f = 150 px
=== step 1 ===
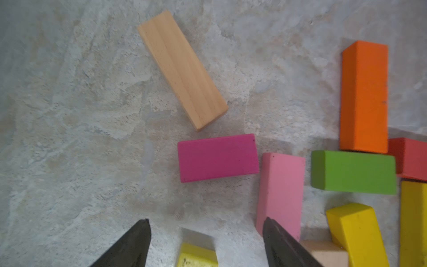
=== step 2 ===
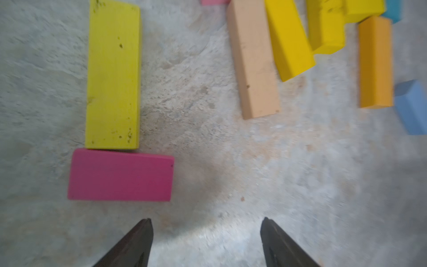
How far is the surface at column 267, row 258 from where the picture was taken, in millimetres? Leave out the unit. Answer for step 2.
89
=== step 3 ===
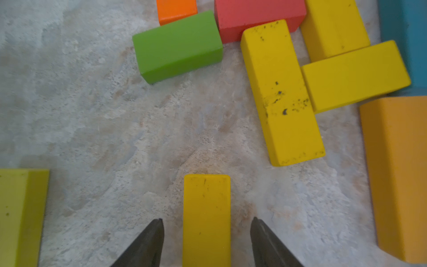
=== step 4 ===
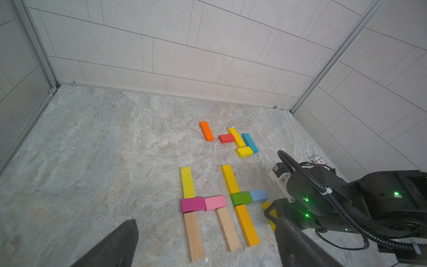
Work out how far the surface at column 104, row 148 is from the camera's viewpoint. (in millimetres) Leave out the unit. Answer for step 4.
403
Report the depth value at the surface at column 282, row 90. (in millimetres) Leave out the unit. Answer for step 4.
806
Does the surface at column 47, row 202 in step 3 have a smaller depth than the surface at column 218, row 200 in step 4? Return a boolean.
True
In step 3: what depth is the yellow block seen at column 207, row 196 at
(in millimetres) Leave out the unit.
90
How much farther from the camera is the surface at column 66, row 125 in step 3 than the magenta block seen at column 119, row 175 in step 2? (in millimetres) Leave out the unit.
22
